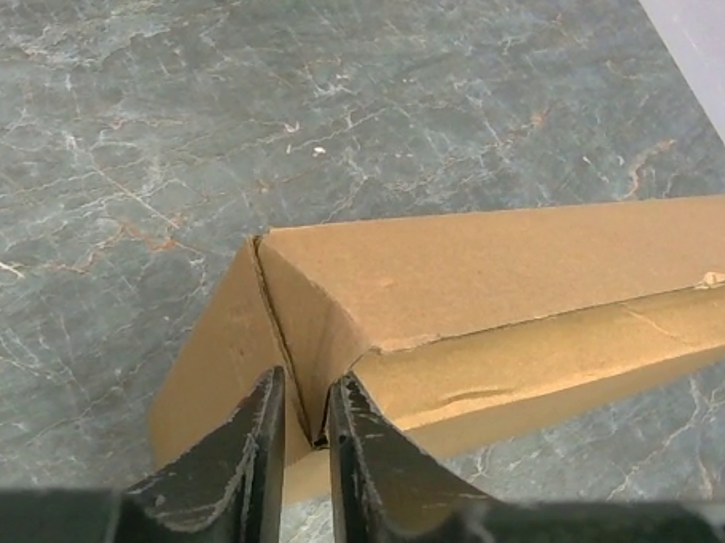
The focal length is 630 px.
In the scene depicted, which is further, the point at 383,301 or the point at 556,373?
the point at 556,373

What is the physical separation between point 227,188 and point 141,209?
2.22 inches

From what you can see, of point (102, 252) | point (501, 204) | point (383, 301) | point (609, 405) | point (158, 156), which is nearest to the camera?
point (383, 301)

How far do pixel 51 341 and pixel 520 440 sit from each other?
0.288 metres

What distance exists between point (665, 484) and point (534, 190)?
0.241 m

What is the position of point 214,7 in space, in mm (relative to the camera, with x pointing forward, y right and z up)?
(444, -106, 188)

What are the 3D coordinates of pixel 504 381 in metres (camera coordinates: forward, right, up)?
(0.178, 0.040, -0.031)

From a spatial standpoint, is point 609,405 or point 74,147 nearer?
point 74,147

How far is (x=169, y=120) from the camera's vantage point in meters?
0.387

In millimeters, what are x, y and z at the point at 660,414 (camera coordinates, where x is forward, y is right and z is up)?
(478, 222, -108)

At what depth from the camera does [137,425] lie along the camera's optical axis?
11.81 inches

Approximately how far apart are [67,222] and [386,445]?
0.289 metres

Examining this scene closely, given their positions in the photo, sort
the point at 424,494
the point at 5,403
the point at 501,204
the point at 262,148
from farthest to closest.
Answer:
1. the point at 501,204
2. the point at 262,148
3. the point at 5,403
4. the point at 424,494

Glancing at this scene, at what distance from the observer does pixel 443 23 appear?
1.848 feet

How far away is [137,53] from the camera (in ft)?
1.303

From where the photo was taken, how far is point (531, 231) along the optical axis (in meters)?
0.207

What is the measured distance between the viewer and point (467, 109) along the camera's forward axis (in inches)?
20.72

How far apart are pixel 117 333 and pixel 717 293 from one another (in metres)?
0.271

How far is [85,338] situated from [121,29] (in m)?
0.213

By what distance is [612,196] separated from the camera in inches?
22.36

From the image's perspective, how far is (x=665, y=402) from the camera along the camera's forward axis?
0.486 m

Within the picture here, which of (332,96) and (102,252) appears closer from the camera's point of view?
(102,252)

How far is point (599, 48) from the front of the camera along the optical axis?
669mm
